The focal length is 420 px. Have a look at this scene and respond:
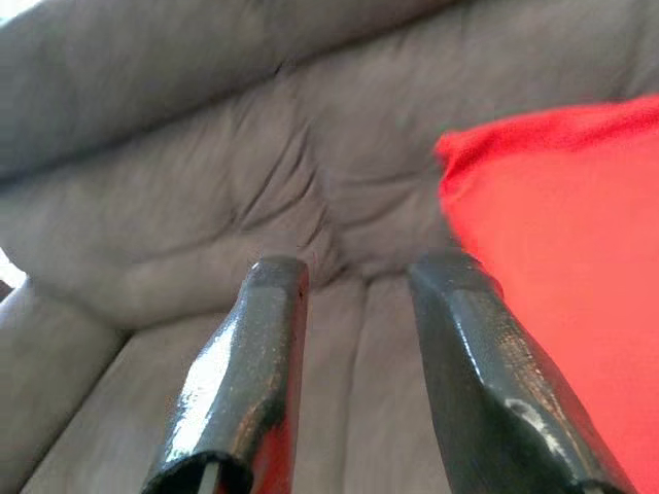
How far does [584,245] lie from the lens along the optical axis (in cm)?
35.1

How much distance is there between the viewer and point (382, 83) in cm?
52.6

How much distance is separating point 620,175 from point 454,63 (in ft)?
0.72

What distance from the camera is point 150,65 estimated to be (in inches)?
22.09

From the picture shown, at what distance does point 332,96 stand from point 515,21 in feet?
0.75

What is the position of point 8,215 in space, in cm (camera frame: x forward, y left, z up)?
(77.2, 60.3, 5.5)

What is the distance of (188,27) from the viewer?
1.749ft

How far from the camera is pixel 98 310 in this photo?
2.616ft

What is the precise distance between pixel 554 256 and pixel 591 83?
0.24 metres

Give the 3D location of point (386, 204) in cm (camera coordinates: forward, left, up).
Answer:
(58.3, -7.2, 5.7)

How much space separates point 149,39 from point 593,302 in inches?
22.85

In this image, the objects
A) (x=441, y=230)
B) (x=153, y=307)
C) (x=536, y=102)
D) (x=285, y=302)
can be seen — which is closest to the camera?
(x=285, y=302)

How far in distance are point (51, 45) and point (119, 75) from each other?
0.10 meters

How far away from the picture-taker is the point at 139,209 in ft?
2.19

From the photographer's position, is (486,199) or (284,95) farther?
(284,95)

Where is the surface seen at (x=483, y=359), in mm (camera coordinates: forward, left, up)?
(60, -21, -16)

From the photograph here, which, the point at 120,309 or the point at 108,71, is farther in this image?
the point at 120,309

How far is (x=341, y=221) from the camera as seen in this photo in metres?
0.62

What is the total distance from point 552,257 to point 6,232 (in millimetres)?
907

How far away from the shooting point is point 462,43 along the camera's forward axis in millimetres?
487

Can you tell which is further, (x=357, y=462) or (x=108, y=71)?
(x=108, y=71)

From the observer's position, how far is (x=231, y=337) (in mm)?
64

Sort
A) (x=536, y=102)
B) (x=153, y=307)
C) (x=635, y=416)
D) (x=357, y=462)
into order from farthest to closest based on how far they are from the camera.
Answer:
(x=153, y=307) → (x=536, y=102) → (x=357, y=462) → (x=635, y=416)
